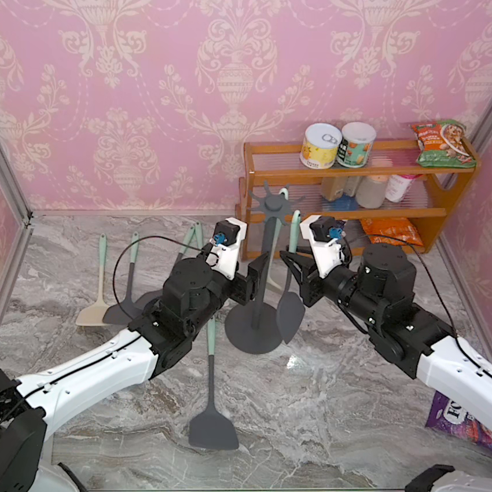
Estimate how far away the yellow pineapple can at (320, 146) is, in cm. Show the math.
Edge pixels: (320, 122), (320, 169)
Physical size ~ 9.8 cm
Apparent size = 169 - 122 = 47 px
Focal length ~ 430 px
Distance from the camera = focal length * physical size / apparent size = 430 * 9.8 / 47 = 89.7 cm
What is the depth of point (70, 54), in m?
0.91
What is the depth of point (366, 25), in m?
0.86
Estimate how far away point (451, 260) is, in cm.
118.3
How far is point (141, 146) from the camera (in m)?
1.08
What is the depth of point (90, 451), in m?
0.83
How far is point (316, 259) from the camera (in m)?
0.65
